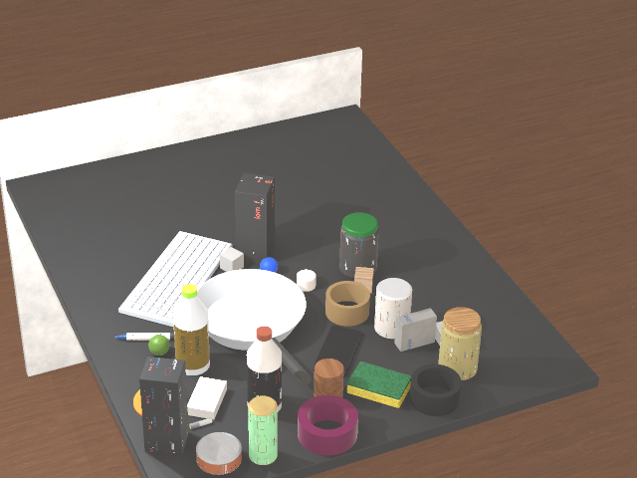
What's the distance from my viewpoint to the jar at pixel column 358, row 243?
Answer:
3.09 m.
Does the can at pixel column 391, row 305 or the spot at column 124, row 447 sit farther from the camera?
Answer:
The spot at column 124, row 447.
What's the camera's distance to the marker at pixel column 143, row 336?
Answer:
2.97 m.
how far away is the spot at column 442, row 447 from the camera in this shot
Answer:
3.62 m.
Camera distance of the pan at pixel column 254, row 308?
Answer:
3.06 m.
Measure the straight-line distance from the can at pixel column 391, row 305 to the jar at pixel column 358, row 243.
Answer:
0.21 m.
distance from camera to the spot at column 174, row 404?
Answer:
2.64 m.
